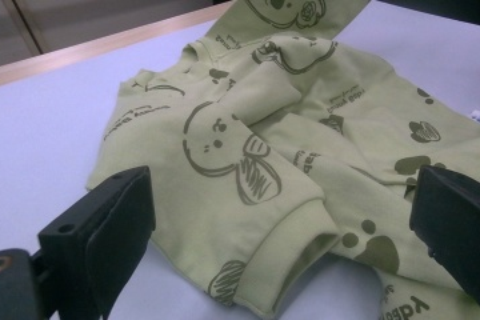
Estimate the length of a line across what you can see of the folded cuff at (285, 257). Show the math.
Actual span ≈ 2.3 cm
Opposite edges: (265, 240), (303, 271)
Span in pixels = √((303 − 265)² + (271 − 240)²) = 49 px
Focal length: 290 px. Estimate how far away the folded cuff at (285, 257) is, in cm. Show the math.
Distance = focal length × actual span / span in pixels = 290 × 2.3 / 49 = 13.6 cm
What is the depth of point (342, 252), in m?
0.145
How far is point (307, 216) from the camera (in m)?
0.142
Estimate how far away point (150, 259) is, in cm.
15.9
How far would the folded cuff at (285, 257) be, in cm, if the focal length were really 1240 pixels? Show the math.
Distance = focal length × actual span / span in pixels = 1240 × 2.3 / 49 = 58.2 cm
